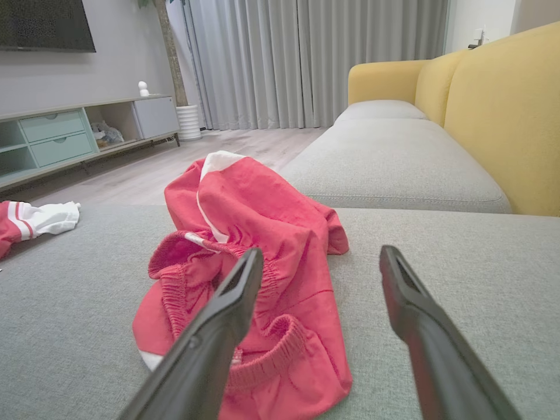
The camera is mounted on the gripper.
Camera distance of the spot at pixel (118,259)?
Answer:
~0.359 m
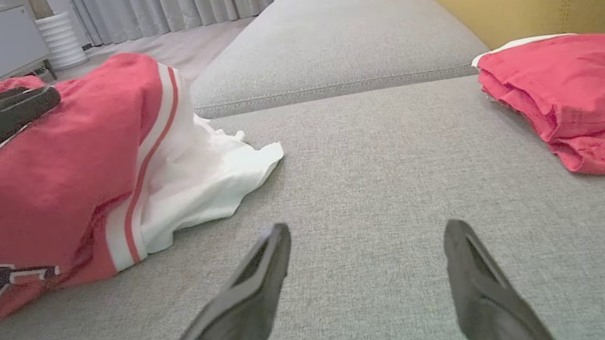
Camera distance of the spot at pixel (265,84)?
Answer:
~0.652 m
